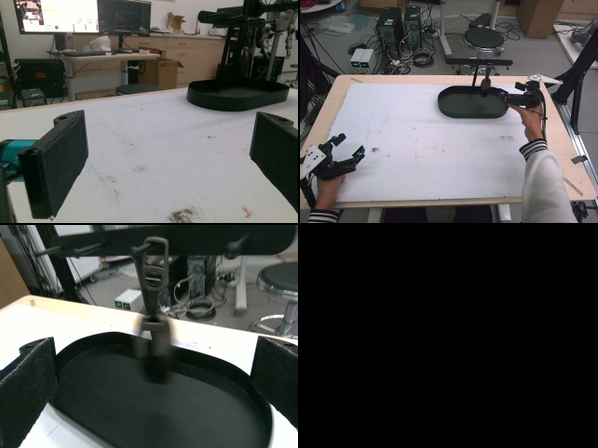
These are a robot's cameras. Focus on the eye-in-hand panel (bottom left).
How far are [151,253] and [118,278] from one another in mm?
2426

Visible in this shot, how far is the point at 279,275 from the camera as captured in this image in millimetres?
929

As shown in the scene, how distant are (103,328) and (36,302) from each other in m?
0.349

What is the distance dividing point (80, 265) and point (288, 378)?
2.403 meters

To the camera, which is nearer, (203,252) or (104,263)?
(203,252)

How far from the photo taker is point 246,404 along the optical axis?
24.6cm

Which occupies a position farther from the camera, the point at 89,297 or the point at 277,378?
the point at 89,297

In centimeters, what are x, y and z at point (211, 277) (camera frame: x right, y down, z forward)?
(56.2, -53.4, 187.5)

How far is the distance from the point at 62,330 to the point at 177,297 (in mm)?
1469

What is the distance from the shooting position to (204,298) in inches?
69.45

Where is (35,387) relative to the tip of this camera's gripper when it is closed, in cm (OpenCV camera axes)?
(-4.2, 1.3, -4.1)

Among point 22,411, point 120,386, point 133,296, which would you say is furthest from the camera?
point 133,296

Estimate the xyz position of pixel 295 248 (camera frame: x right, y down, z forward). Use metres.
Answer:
(1.017, -0.615, 1.494)

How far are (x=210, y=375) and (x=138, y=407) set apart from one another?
106 mm

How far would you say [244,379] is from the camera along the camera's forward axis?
9.97 inches

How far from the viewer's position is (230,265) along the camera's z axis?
2.196 meters

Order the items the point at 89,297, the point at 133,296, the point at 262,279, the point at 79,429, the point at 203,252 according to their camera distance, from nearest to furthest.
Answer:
the point at 203,252
the point at 79,429
the point at 262,279
the point at 133,296
the point at 89,297

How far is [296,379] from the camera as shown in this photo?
73 mm

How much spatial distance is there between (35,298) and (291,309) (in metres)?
1.104

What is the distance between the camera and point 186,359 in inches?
11.67

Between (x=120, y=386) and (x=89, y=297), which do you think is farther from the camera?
(x=89, y=297)

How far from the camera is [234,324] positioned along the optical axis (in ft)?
4.898

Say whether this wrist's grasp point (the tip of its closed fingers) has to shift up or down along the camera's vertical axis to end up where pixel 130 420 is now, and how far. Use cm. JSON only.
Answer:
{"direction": "down", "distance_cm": 9.7}

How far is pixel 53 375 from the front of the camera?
88mm

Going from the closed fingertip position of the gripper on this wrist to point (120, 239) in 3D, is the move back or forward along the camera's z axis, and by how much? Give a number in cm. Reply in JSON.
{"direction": "forward", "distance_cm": 8.0}

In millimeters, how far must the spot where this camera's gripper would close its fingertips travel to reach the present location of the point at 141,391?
181

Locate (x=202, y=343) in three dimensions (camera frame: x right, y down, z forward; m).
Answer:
(0.092, 0.012, 0.362)
